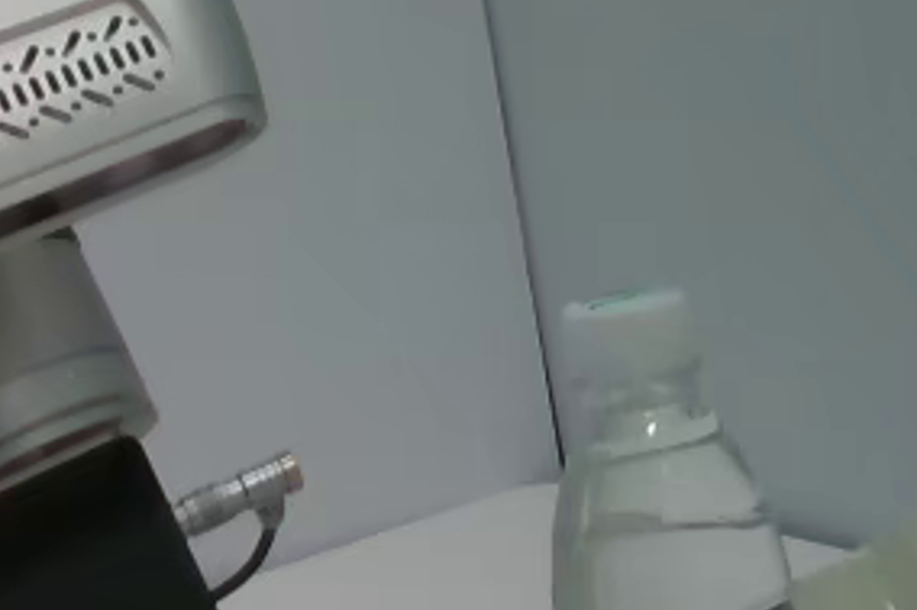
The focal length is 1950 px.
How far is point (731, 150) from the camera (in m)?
0.874
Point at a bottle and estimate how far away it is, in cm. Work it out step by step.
Position in the image: (673, 585)
Edges: (554, 596), (783, 558)
Size in the image = √((783 − 554)² + (596 − 558)²) = 232 px
True size ≈ 5.7 cm
Depth = focal length × true size ÷ size in the image = 1950 × 5.7 ÷ 232 = 47.9 cm
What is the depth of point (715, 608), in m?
0.466
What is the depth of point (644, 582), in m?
0.467
